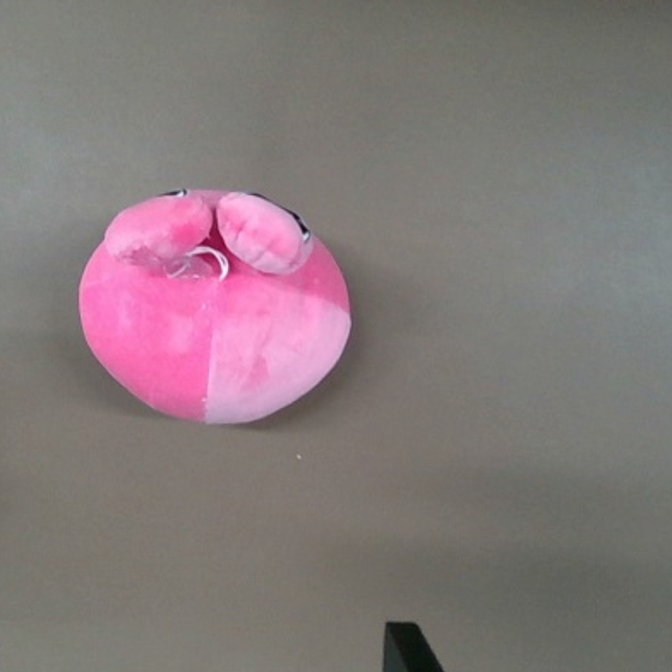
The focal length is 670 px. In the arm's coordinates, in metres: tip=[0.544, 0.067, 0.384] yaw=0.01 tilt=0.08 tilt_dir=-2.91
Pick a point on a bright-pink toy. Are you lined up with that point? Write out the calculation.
Bright-pink toy: pixel (215, 309)
Going straight down, the gripper lands at: (254, 424)
Offset right in the picture ≈ -0.019 m
Offset up in the picture ≈ 0.080 m
Picture right, in the arm's axes = (cos(yaw), sin(yaw)) = (cos(0.01), sin(0.01)) = (1.000, 0.010)
Picture up, in the arm's axes = (-sin(yaw), cos(yaw)) = (-0.010, 1.000)
Move = offset right * picture right + offset up * picture up = -0.019 * (1.000, 0.010) + 0.080 * (-0.010, 1.000) = (-0.020, 0.080) m
Target = tip + move = (0.544, 0.067) + (-0.020, 0.080) = (0.524, 0.147) m
Length of the move = sqrt((-0.020)^2 + 0.080^2) = 0.082 m
Lined up (within 0.02 m)? 0.082 >= 0.02, so no
